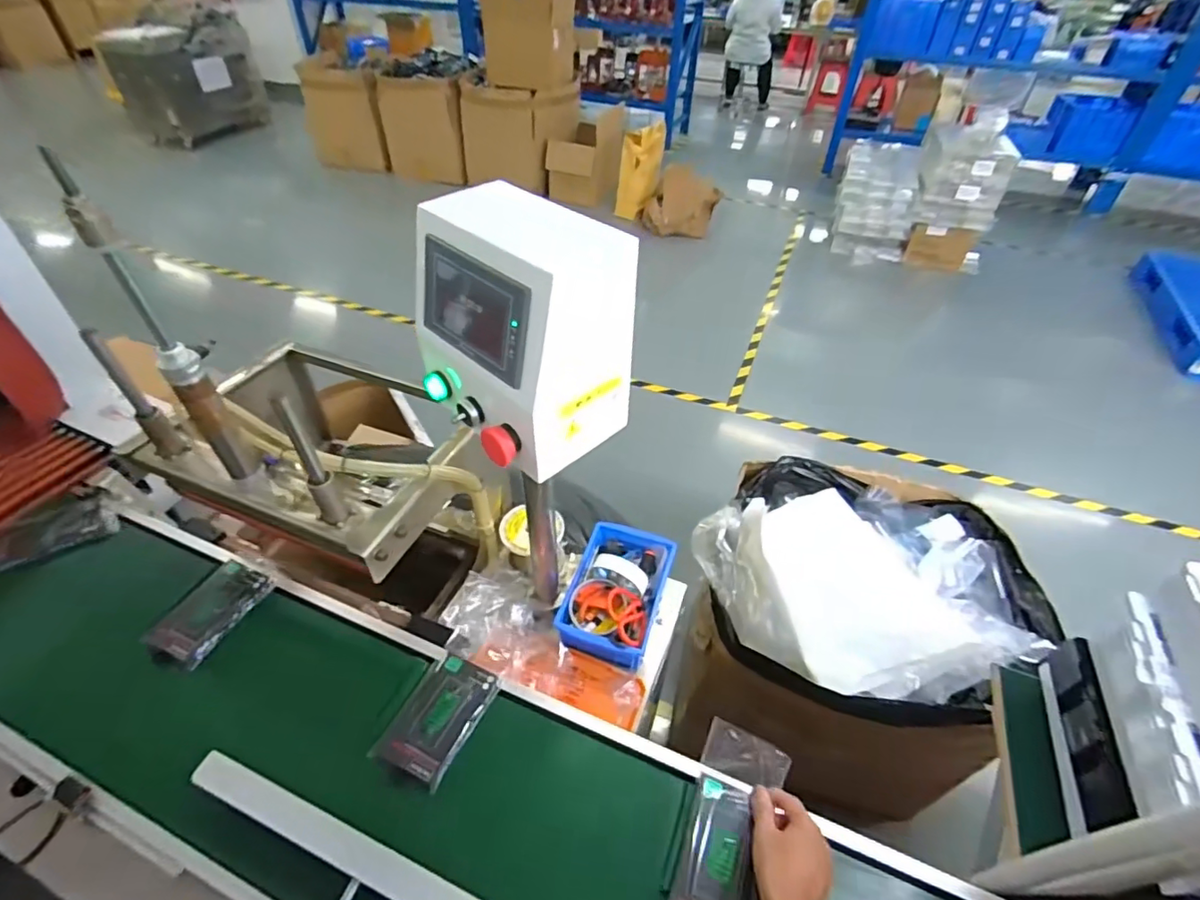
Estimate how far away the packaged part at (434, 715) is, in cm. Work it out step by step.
Edges: (474, 664), (404, 773)
Actual size ≈ 15.6 cm
Size in the image = √((474 − 404)² + (773 − 664)²) = 130 px
Focal length ≈ 560 px
Depth = focal length × actual size ÷ size in the image = 560 × 15.6 ÷ 130 = 67.2 cm
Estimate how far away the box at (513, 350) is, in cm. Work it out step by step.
Edges: (529, 191), (529, 478)
Actual size ≈ 27.0 cm
Size in the image = 478 − 191 = 287 px
Depth = focal length × actual size ÷ size in the image = 560 × 27.0 ÷ 287 = 52.7 cm
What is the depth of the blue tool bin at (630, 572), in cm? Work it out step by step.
Edges: (637, 528), (594, 657)
Actual size ≈ 20.9 cm
Size in the image = √((637 − 594)² + (657 − 528)²) = 136 px
Depth = focal length × actual size ÷ size in the image = 560 × 20.9 ÷ 136 = 86.1 cm
